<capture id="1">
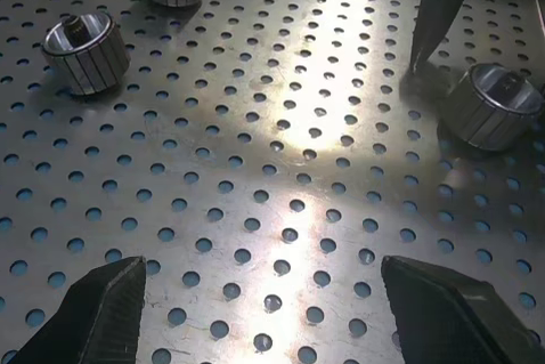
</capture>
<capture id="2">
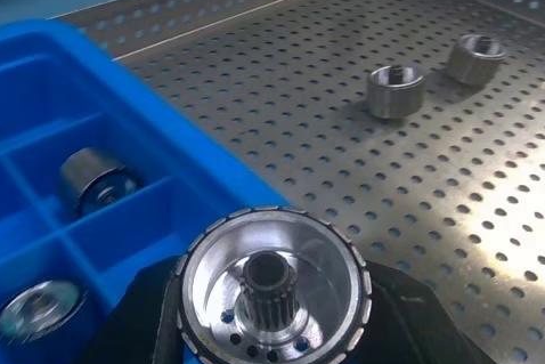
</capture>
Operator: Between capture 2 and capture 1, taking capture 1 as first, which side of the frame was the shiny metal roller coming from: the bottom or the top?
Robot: the top
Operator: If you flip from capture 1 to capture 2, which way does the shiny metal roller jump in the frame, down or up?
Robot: down
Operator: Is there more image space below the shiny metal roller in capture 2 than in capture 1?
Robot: no
